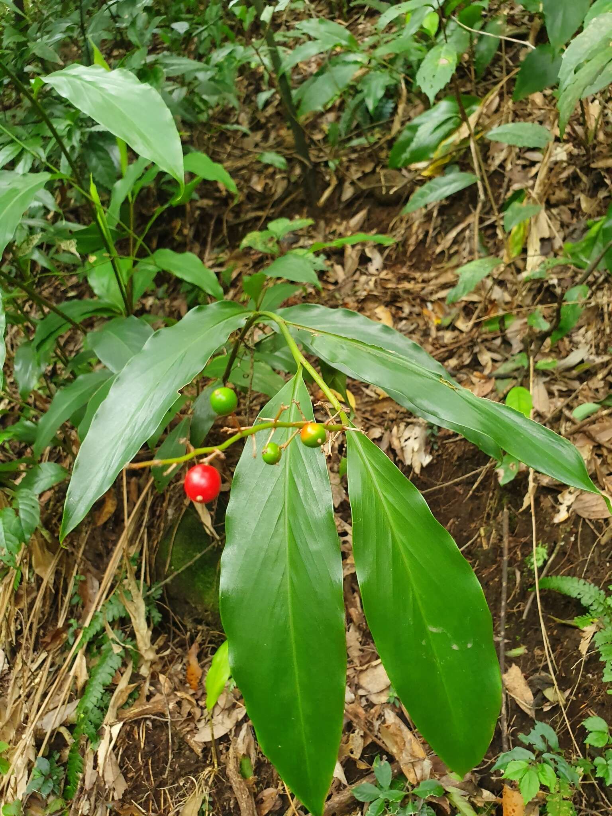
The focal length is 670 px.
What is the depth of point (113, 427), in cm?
33.1
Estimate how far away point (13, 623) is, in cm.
59.6
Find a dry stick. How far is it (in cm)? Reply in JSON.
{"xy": [535, 575], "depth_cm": 47.8}
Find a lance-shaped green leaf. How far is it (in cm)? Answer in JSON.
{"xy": [422, 610], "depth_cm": 30.4}
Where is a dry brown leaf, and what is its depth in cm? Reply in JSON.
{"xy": [405, 747], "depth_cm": 46.4}
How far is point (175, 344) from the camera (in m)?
0.357
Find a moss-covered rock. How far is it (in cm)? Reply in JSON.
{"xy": [196, 575], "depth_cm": 57.0}
